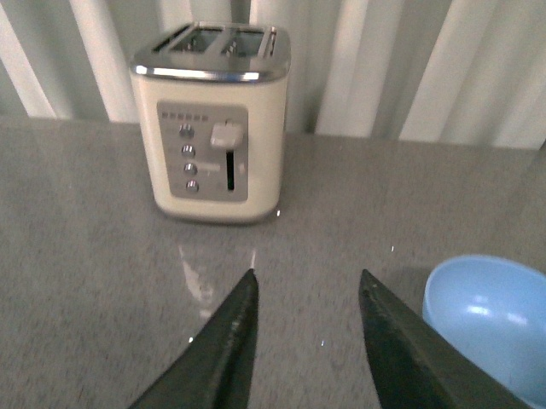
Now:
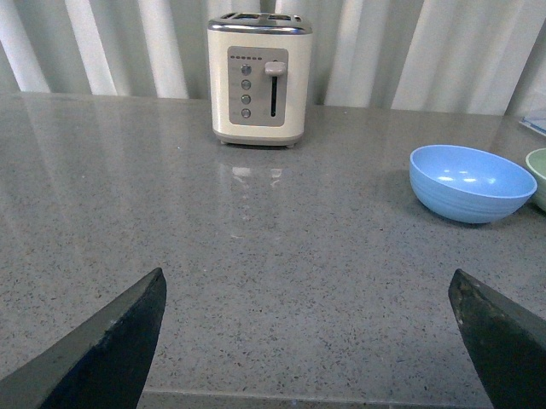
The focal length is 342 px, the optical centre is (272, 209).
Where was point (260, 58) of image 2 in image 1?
[206, 116]
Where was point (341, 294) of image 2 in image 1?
out of view
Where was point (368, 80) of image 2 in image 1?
[371, 103]
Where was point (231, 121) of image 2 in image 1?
[174, 195]
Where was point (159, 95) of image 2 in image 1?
[110, 118]
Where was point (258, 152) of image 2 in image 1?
[215, 231]
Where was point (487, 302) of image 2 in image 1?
on the gripper
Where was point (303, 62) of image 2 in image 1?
[272, 120]
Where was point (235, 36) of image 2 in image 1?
[167, 85]
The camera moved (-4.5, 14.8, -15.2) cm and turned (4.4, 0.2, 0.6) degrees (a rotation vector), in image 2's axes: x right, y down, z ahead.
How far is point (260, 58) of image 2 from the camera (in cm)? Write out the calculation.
Same point in image 1: (206, 116)
Lens distortion: small
With the camera's turn undone = (206, 116) rotated by (-4.4, -0.2, -0.6) degrees = (205, 144)
Shift in y = 144 − 58 = 86 px
Pixels from centre = 144 − 209 = -65 px
Depth = (focal length × move down − pixels from centre × move ahead) ÷ shift = (342 × 14.8 − (-65) × (-15.2)) ÷ 86 = (5061.6 − 988) ÷ 86 = 4073.6 ÷ 86 = 47.4 cm
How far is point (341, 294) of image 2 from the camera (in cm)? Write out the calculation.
Same point in image 1: out of view, so can't triangulate
Depth by eye ≈ 29.1 cm
